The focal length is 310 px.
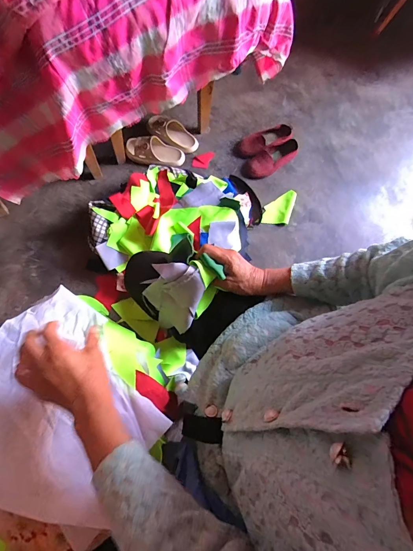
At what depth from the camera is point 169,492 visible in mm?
322

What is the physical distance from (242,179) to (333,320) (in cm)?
86.6

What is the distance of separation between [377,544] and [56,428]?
0.383m

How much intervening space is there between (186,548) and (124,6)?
838 mm

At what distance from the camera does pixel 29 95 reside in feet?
2.196

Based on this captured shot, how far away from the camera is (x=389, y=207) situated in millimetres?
1091

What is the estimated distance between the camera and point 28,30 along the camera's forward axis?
0.548m

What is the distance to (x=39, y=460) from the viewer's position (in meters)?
0.403

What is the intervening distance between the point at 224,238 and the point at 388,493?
782mm

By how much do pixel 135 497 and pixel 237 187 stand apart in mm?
921

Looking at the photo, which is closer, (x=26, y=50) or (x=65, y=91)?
(x=26, y=50)

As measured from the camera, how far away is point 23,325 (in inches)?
18.67

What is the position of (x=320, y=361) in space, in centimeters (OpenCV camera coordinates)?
(10.0, 7.4, 28.5)

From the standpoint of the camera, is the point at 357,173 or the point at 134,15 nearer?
the point at 134,15

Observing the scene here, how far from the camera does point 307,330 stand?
33.9 cm

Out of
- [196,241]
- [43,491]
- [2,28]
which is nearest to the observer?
[43,491]

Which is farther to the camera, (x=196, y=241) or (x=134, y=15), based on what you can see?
(x=196, y=241)

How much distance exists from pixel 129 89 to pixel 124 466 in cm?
76.9

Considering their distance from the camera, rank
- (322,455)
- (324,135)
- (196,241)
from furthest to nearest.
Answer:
(324,135) → (196,241) → (322,455)

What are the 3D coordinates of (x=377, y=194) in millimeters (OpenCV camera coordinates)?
(623, -303, 1147)

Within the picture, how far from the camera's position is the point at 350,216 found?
44.10 inches

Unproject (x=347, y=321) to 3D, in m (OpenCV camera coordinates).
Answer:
(0.130, 0.041, 0.299)

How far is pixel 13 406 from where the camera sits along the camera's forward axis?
423 mm
